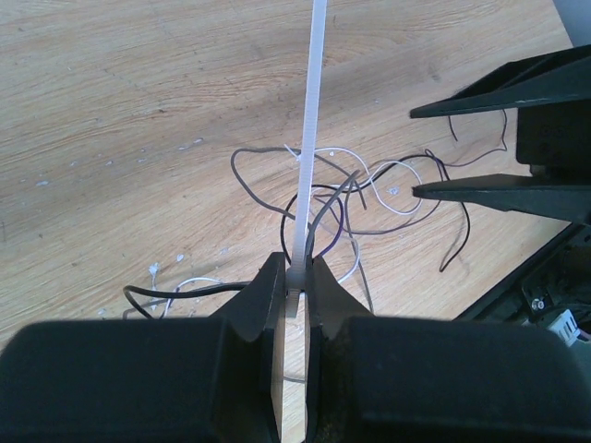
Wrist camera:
[INFO] pixel 335,99 camera distance: 40 cm
[INFO] straight-line distance pixel 90,47 to pixel 122,228: 16 cm
[INFO] pixel 104,250 depth estimate: 30 cm
[INFO] pixel 122,228 depth: 31 cm
[INFO] camera range to pixel 90,47: 32 cm
[INFO] camera range to pixel 370,197: 40 cm
[INFO] pixel 520,308 z-depth: 46 cm
